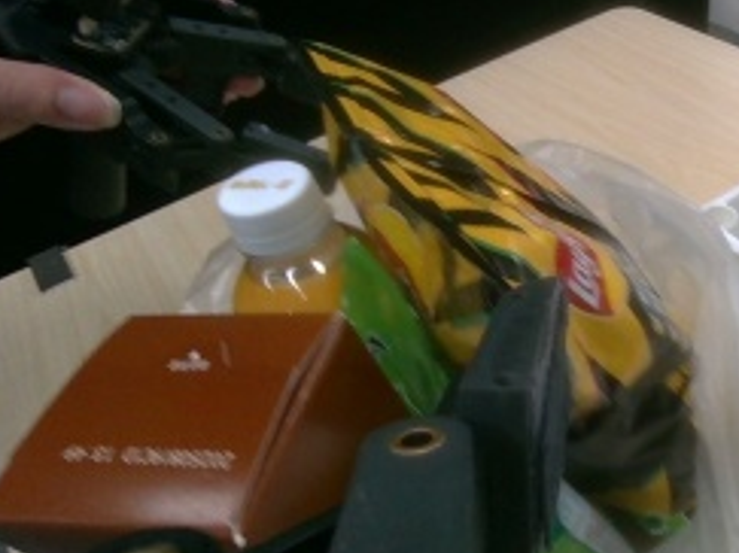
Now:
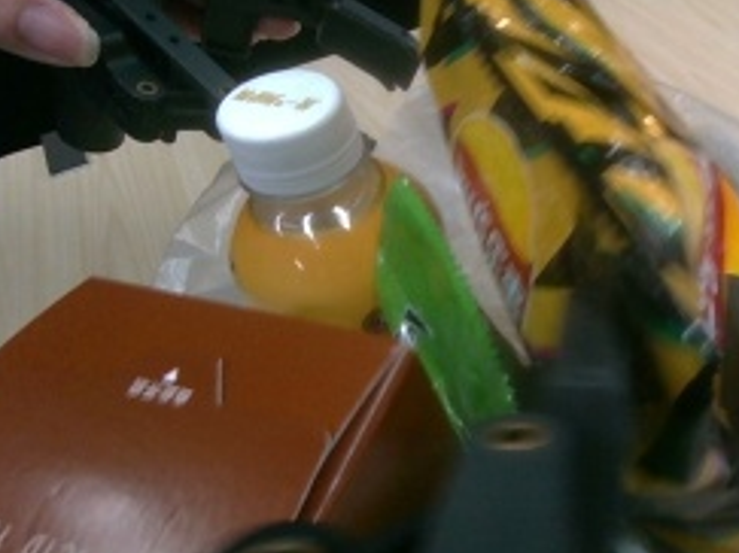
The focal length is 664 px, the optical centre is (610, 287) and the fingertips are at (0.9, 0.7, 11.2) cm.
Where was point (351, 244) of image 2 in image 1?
[325, 288]
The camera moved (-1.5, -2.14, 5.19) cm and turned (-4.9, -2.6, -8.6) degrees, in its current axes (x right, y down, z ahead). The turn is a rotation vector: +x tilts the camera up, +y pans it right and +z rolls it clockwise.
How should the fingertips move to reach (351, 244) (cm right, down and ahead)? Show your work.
Match in image 1: (325, 288)
Lens distortion: small
With the camera's turn undone = (325, 288) rotated by (4.9, 2.6, 8.6) degrees = (366, 192)
Shift in y = 192 − 244 = -52 px
Pixels from centre = 192 − 287 = -95 px
Depth = (focal length × move down − pixels from centre × move ahead) ÷ shift = (664 × (-2.14) − (-95) × 5.19) ÷ (-52) = (-1420.96 − (-493.05)) ÷ (-52) = -927.91 ÷ (-52) = 17.8 cm
Right of the camera = (x − centre x) × depth ÷ focal length = (351 − 610) × 17.8 ÷ 664 = -6.9 cm
Down from the camera = (y − centre y) × depth ÷ focal length = (244 − 287) × 17.8 ÷ 664 = -1.2 cm
Offset = (right, down, depth) − fingertips = (-6.9, -1.2, 17.8) − (0.9, 0.7, 11.2) = (-7.8, -1.9, 6.6) cm
Between the fingers? no
